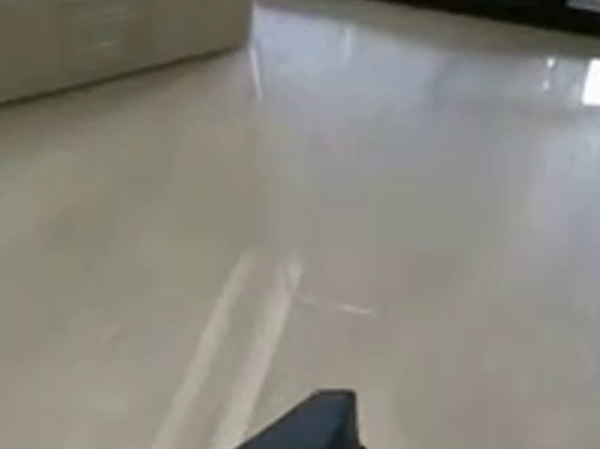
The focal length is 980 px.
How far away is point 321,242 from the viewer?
41.9 cm

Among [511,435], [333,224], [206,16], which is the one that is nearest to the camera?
[511,435]

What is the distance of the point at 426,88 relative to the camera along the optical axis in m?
0.524

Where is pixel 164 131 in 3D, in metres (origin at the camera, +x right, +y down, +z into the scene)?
(-0.063, -0.044, 0.485)

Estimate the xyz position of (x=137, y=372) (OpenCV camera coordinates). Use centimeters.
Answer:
(-5.7, 5.3, 35.8)

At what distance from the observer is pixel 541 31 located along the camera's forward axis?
0.580m

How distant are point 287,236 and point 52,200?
10.3cm

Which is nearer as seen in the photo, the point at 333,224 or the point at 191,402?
the point at 191,402

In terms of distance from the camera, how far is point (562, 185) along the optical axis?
0.457m

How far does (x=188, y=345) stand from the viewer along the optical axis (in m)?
0.370

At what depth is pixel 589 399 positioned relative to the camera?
349 millimetres

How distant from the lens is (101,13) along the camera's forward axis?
1.614ft

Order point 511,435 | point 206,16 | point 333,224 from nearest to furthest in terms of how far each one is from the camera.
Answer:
point 511,435 → point 333,224 → point 206,16

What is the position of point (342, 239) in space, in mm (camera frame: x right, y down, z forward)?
(19, 7, 421)

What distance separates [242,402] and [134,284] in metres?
0.076

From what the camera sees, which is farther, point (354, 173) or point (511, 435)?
point (354, 173)

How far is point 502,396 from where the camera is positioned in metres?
0.349

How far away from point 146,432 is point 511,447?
0.125 metres

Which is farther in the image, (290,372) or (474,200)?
(474,200)

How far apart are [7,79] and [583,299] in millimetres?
289

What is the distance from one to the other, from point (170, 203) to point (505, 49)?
23.3cm

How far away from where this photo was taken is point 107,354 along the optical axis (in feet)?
1.198

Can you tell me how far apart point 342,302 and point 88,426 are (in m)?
0.108
